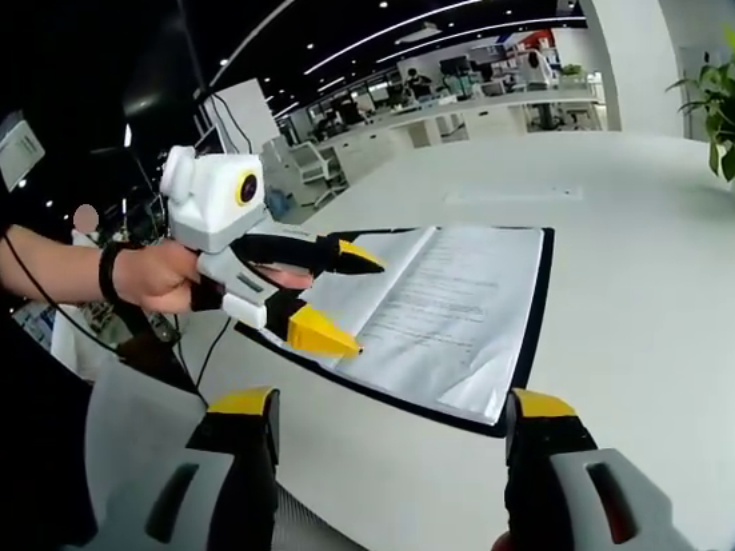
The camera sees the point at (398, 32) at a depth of 411 cm.
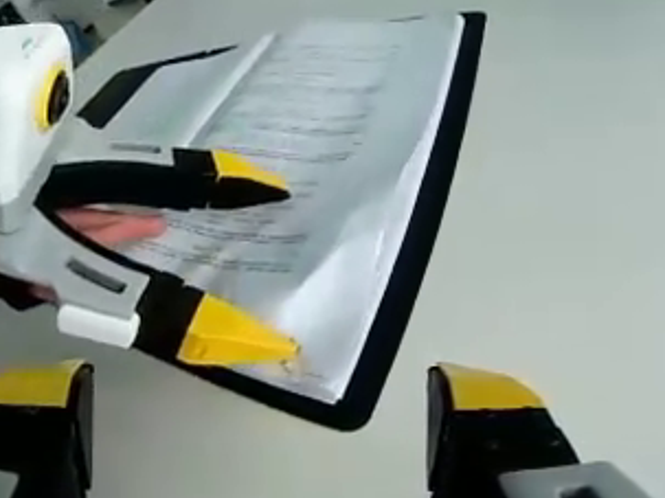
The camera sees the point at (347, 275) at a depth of 21 cm.
